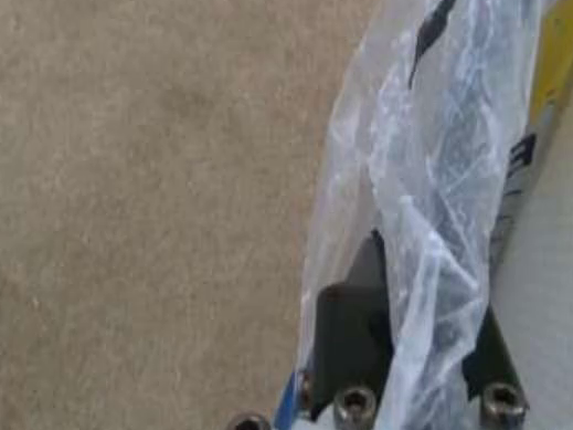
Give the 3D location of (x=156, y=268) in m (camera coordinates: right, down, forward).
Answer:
(-0.111, 0.035, 0.482)

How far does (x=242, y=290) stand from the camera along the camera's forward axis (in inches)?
18.99

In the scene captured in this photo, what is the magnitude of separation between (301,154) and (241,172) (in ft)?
0.206

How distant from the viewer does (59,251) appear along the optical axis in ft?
1.571

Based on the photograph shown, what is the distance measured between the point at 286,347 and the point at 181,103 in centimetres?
21.3

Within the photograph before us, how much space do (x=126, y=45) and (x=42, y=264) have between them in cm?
19.0

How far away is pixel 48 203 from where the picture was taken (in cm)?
49.4

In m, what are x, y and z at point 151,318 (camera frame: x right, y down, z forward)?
(-0.111, 0.066, 0.464)

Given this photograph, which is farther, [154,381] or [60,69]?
[60,69]

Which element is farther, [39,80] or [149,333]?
[39,80]

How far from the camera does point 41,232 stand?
483 mm

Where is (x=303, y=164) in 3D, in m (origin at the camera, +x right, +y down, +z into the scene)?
(0.018, -0.037, 0.541)

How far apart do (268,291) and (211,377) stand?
7.7 cm

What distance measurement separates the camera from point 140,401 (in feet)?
1.434

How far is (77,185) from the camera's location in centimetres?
50.4

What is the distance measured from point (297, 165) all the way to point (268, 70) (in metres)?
0.091

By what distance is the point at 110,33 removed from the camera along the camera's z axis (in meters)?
0.574

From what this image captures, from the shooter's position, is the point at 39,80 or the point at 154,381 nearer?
the point at 154,381

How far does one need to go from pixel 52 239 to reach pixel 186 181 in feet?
0.388

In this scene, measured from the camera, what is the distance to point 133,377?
444 millimetres

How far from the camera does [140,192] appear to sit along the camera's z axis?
508mm
